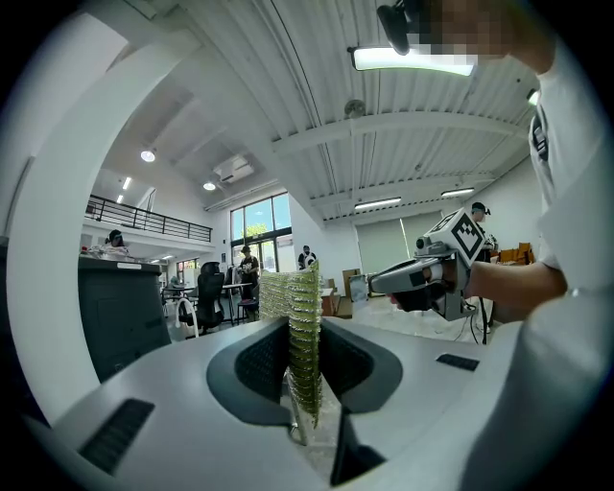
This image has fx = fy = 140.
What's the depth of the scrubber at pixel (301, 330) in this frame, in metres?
0.085
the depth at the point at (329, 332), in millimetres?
80
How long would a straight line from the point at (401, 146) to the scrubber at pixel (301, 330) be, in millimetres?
2834
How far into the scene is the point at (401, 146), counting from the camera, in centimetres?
177.9
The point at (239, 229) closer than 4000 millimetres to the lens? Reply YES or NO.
NO
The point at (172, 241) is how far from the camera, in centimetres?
456.2
